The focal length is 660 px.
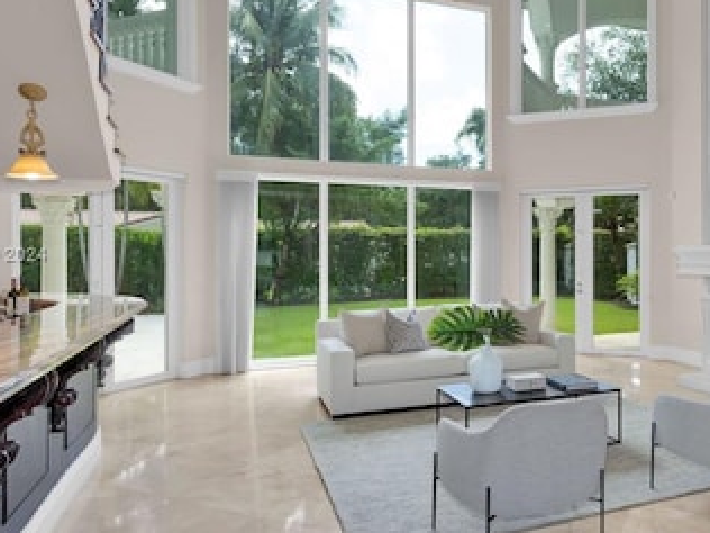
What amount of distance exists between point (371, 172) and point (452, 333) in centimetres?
407

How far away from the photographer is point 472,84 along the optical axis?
30.0 feet

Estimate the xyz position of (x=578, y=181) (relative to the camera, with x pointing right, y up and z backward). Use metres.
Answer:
(3.00, 1.14, -8.46)

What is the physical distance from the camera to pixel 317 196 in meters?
8.52

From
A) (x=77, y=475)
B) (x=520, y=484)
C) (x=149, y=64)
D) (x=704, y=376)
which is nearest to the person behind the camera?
(x=520, y=484)

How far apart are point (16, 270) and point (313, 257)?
3972 mm

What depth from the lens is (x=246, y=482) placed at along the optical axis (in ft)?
14.5

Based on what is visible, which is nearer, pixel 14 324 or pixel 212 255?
pixel 14 324

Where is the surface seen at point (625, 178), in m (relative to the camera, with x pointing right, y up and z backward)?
(3.51, 1.14, -8.11)

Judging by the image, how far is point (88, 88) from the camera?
349 cm

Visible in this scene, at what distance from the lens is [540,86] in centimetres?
889

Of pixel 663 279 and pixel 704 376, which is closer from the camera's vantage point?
pixel 704 376

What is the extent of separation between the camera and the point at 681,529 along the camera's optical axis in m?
3.23

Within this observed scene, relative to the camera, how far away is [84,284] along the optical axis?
697 cm

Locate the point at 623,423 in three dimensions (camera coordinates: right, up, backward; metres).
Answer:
(2.22, -1.30, -5.18)

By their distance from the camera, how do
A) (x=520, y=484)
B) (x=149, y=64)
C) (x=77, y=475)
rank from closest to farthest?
(x=520, y=484) < (x=77, y=475) < (x=149, y=64)

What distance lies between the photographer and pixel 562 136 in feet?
28.1

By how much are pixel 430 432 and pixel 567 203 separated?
4.67 meters

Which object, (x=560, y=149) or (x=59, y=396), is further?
(x=560, y=149)

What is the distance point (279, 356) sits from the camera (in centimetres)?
839

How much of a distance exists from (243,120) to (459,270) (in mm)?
3384

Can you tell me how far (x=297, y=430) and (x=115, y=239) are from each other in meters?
3.02

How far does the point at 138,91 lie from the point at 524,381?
4909 mm
